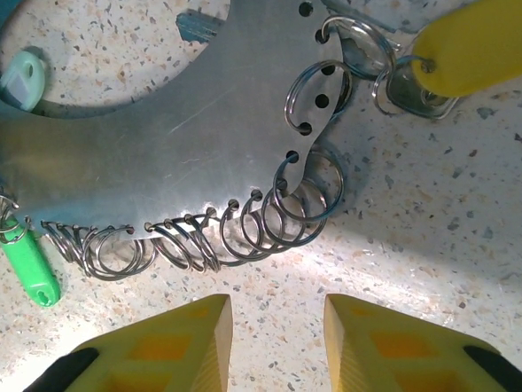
1. How far are the tips of the gripper jaws from the green key at (30, 268)?
5.6 inches
2. Distance and direction, both horizontal and vertical, from the gripper's aim to the yellow key at (484, 33)?
2.1 inches right, 2.7 inches up
3. how far ahead of the gripper tips is the yellow key at (484, 33) along its axis
1.1 inches
